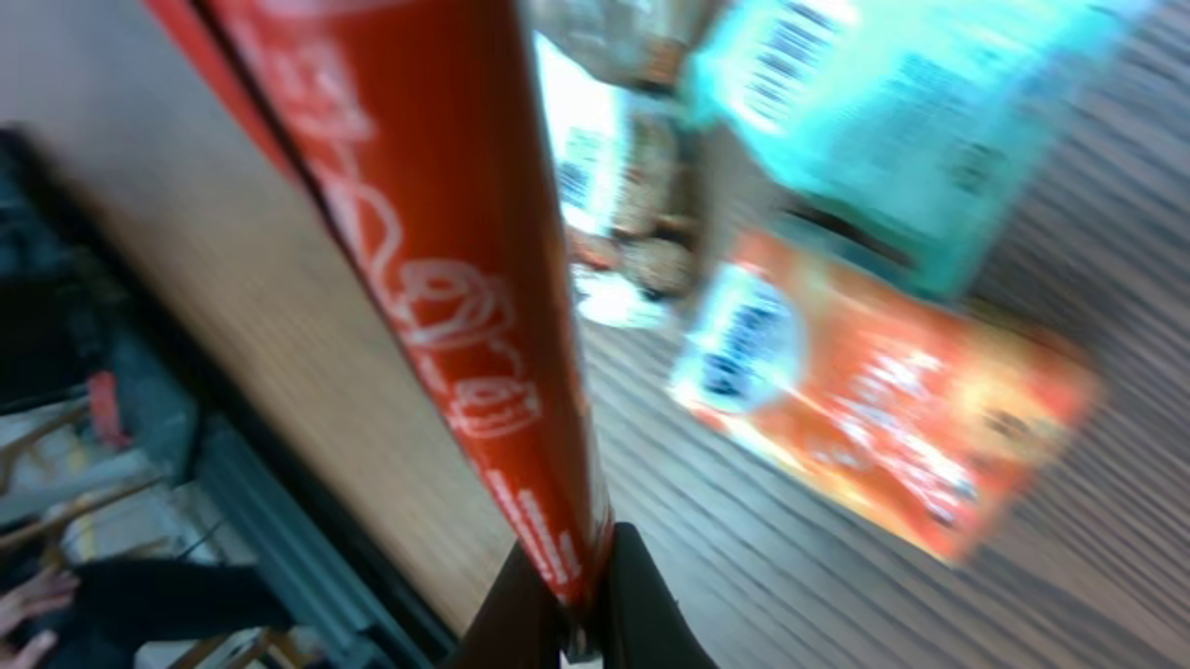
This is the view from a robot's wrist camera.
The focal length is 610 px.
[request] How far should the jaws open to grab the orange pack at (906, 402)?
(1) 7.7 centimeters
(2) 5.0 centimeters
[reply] 2
